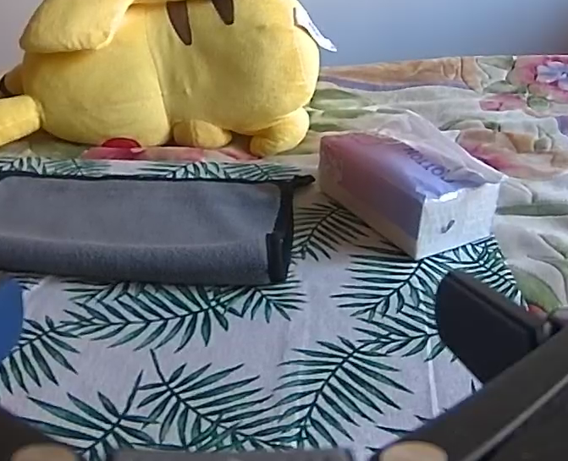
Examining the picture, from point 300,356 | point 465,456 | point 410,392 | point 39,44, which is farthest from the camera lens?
point 39,44

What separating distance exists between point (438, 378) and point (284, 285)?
0.466ft

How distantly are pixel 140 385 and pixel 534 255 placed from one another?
35.2 centimetres

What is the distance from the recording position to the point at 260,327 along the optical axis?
42.0 cm

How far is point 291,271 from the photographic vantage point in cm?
48.5

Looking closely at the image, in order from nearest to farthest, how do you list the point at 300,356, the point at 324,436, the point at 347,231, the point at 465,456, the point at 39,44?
the point at 465,456 < the point at 324,436 < the point at 300,356 < the point at 347,231 < the point at 39,44

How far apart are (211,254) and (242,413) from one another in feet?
0.474

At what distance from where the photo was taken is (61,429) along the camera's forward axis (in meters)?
0.324

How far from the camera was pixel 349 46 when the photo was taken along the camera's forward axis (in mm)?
1737

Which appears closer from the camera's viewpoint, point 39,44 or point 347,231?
point 347,231

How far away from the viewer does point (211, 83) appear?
2.422ft

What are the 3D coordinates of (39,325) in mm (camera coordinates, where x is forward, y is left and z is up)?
(410, 167, -70)

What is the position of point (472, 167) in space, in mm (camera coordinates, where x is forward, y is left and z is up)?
(496, -155, 48)

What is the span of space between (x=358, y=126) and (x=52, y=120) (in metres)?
0.398

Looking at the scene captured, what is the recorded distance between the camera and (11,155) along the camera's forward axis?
69.1 centimetres

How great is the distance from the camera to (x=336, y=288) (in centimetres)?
46.5

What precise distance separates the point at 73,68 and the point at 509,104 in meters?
0.629

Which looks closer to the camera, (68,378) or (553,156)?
(68,378)

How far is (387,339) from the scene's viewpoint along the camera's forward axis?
409 millimetres

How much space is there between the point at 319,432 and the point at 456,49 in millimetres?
1589

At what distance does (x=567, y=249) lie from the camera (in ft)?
1.765

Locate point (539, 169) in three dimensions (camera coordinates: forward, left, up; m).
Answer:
(0.697, -0.303, 0.063)

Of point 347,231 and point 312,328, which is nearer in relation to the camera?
point 312,328
